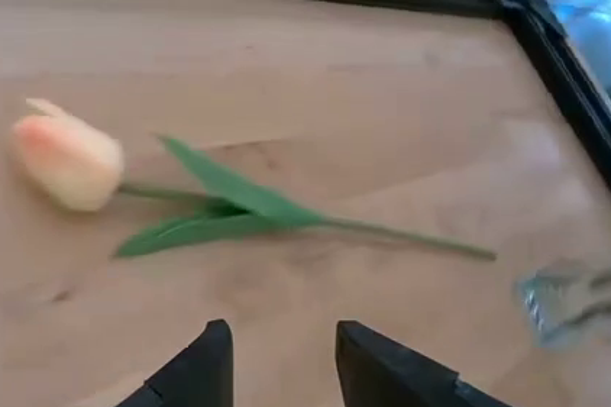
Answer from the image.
Q1. Before I do anything, I need to know how wide the cream tulip is.
A1. roughly 3.3 cm

Q2. Check the length of the cream tulip.
A2. around 4.8 cm

Q3. How far does the camera sit from the cream tulip?
A3. Approximately 18.8 cm.

